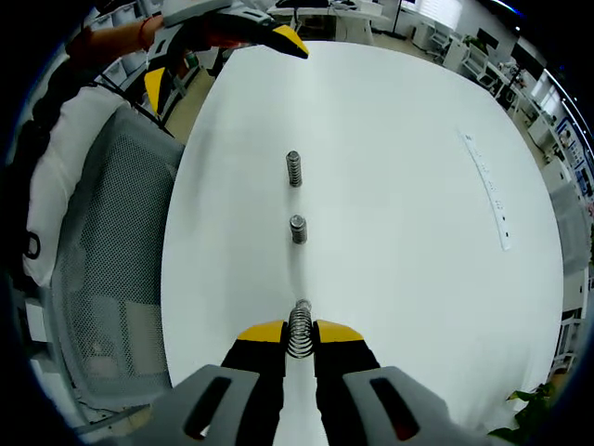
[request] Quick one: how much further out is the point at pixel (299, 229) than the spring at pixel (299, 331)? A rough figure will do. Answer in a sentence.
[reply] The distance from the camera to the point at pixel (299, 229) minus the distance to the spring at pixel (299, 331) comes out to 0.07 m.
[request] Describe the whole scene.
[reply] A gripper with yellow-tipped fingers holds a metal coil over a white table, where two more small metal pieces and a white strip sit. Another yellow-tipped gripper is at the upper left, beside a grey mesh-like surface. Desks and office equipment are visible in the background, and there is a green plant at the lower right.
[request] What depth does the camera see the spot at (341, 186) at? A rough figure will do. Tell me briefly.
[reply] The spot at (341, 186) is at a depth of 0.25 m.
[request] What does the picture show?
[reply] A gripper holds a metal spring over a white table, with more small metal pieces standing in a line ahead of it.
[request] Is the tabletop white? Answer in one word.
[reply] Yes
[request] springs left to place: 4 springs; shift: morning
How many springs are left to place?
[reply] 4 springs
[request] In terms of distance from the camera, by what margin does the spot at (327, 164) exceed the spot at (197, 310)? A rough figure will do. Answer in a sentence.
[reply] Taking the spot at (197, 310) as the reference, the spot at (327, 164) is farther away by 0.06 m.
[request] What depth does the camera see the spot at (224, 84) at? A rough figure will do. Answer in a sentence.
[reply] Looking through the camera, the spot at (224, 84) is about 0.36 m away.
